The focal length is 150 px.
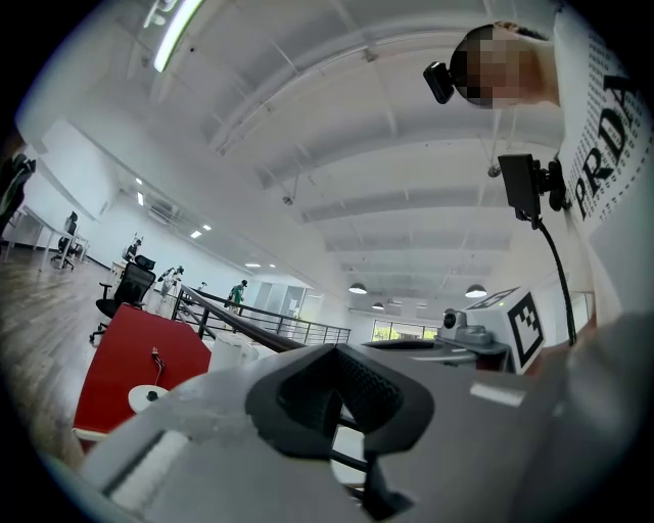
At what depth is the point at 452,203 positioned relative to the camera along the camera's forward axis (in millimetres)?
2337

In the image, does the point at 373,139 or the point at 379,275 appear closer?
the point at 373,139

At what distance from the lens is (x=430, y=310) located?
539.3cm

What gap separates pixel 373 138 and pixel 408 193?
1260 mm

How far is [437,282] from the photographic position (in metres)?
4.924

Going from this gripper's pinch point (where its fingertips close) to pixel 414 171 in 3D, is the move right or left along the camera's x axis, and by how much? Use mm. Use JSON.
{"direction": "right", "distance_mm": 1392}

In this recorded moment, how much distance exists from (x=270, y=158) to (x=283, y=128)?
685 mm

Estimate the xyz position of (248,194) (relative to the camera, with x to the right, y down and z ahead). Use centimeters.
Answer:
(-160.1, -143.7, 272.9)

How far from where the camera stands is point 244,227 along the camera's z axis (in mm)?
2737

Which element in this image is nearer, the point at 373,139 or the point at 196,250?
the point at 373,139

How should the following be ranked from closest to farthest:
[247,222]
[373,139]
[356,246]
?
[373,139]
[247,222]
[356,246]

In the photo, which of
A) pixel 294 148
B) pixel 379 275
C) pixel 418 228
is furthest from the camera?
pixel 379 275

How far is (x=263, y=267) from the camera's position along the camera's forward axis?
584.2 centimetres

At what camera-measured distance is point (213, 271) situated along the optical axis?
5.165 meters

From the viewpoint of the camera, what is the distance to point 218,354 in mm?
376

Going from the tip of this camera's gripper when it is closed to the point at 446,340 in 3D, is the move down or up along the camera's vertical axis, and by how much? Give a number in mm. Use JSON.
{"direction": "down", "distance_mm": 29}

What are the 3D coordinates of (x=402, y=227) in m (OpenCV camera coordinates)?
(1.752, -0.945, 3.467)

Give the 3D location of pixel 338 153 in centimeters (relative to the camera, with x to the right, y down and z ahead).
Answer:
(14.8, -175.3, 209.1)

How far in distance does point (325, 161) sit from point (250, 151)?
1.394 metres

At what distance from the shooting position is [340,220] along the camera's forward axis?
3772mm

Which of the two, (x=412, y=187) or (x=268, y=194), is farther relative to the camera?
(x=268, y=194)

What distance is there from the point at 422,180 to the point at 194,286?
726.3cm

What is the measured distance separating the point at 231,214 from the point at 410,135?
3.128m

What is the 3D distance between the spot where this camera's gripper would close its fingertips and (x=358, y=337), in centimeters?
666.3

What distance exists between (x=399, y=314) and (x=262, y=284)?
5.744 metres

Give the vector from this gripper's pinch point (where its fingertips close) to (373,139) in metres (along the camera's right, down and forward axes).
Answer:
(0.629, -1.885, 1.707)

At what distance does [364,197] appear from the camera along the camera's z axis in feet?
9.816
